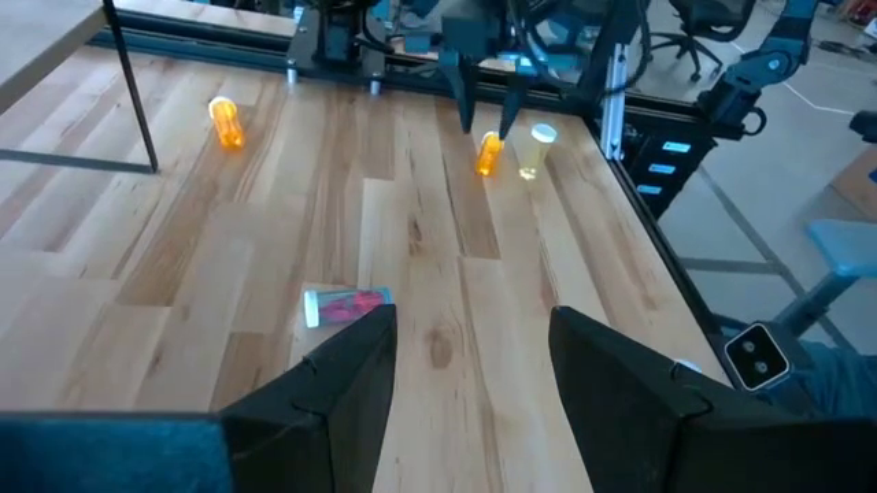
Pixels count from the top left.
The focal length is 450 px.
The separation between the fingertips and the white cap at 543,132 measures 426 millimeters.
